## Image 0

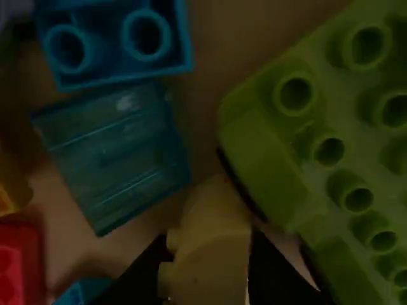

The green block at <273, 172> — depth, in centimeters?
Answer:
It's about 5.5 cm away.
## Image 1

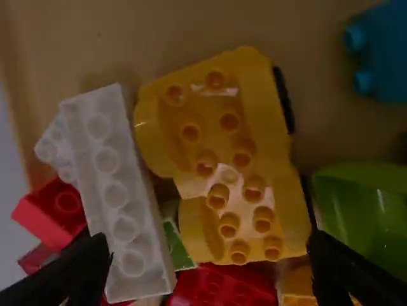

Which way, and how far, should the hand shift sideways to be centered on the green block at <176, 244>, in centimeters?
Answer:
About 1.6 cm to the left, I think.
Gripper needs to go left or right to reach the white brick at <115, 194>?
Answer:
Left, no doubt.
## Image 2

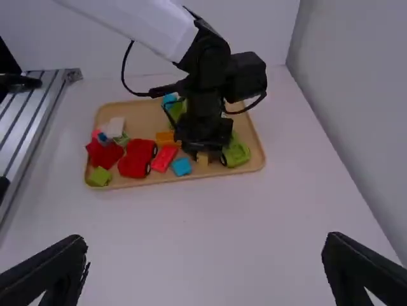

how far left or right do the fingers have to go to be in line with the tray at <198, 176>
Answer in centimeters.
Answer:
From here, 1.4 cm to the left.
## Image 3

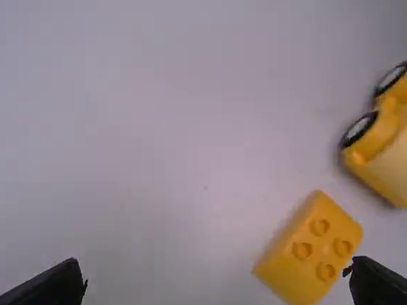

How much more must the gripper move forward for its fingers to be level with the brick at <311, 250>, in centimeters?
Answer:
About 4.1 cm, forward only.
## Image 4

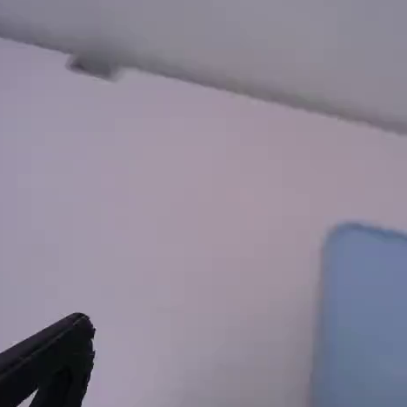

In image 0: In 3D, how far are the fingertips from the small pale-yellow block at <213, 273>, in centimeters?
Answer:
Roughly 3.0 cm.
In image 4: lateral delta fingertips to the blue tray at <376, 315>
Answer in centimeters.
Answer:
Should be 12.4 cm to the right.
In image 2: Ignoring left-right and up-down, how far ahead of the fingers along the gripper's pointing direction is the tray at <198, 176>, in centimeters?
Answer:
The tray at <198, 176>: 36.8 cm.
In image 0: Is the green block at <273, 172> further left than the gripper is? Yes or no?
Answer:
no
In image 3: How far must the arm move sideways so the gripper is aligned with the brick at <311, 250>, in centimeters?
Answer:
I'd say 4.9 cm to the right.
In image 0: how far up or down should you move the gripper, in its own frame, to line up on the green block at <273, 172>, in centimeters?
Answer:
4.5 cm up in the tool frame.
